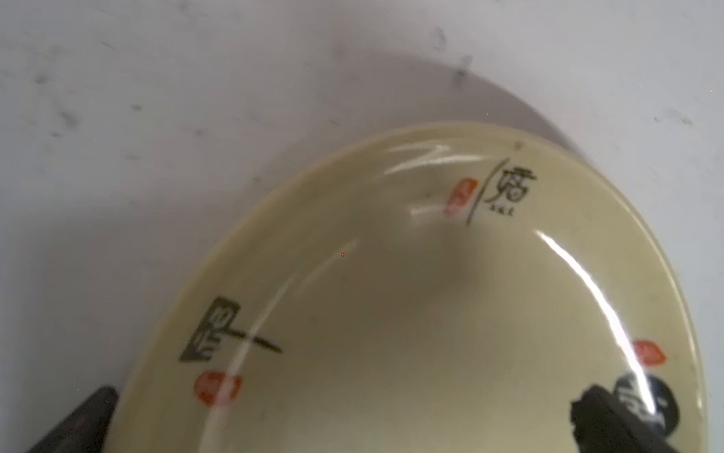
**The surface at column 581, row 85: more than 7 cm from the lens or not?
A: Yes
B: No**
A

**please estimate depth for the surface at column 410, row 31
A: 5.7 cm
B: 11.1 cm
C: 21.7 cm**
B

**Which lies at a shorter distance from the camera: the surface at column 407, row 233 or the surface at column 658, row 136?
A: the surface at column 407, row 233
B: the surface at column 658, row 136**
A

